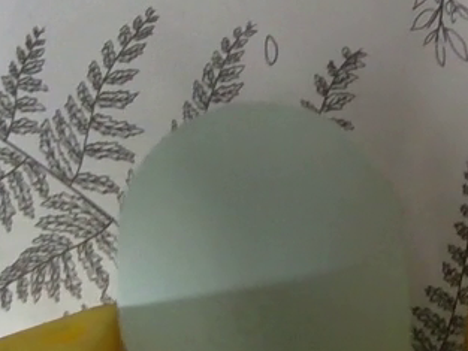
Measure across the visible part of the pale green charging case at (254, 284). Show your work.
Real size ≈ 4.1 cm
Edge pixels: (118, 284), (407, 284)
Size in the image = 407 − 118 = 289 px
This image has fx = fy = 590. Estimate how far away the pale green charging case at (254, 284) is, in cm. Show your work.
Distance = focal length × real size ÷ size in the image = 590 × 4.1 ÷ 289 = 8.4 cm
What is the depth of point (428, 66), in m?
0.104
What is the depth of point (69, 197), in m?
0.106
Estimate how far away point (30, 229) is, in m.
0.106
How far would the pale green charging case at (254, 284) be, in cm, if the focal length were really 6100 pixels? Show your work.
Distance = focal length × real size ÷ size in the image = 6100 × 4.1 ÷ 289 = 86.5 cm
